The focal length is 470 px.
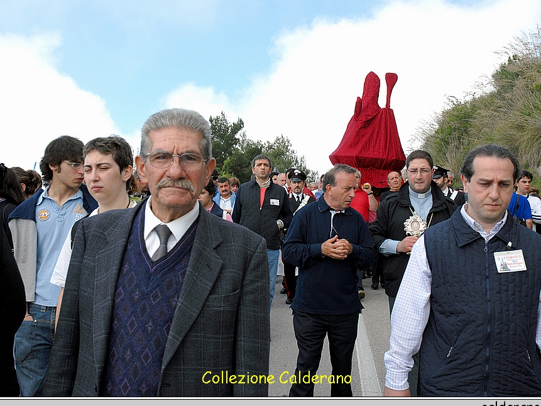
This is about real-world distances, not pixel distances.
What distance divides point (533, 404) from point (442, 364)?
18.8 inches

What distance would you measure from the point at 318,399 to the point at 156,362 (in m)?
0.97

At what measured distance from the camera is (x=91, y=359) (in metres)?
1.94

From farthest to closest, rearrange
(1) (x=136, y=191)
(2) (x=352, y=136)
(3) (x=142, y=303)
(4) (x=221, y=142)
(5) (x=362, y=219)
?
(4) (x=221, y=142) → (2) (x=352, y=136) → (5) (x=362, y=219) → (1) (x=136, y=191) → (3) (x=142, y=303)

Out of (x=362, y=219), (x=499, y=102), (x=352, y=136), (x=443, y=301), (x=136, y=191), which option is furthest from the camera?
(x=499, y=102)

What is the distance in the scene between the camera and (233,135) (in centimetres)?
6628

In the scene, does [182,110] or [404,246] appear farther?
[404,246]

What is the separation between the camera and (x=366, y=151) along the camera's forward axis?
25.1 ft

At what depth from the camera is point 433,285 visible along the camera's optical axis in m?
2.58

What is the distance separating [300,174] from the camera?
11.2 meters

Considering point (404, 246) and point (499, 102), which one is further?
point (499, 102)

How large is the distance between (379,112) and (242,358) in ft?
20.9

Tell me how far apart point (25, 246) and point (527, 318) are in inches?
124

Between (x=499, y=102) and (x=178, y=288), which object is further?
(x=499, y=102)

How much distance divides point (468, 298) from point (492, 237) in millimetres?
373

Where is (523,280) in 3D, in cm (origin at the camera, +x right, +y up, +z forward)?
(133, -41, 243)

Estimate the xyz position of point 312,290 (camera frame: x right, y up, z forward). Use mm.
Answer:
(380, -790, 4204)

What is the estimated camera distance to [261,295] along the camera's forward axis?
2.05 m

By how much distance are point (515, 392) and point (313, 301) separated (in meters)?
1.98

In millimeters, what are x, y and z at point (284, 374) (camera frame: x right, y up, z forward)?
(148, -1829, 4998)

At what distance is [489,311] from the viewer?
94.7 inches

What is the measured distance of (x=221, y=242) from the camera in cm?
208

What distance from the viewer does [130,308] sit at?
1960 mm
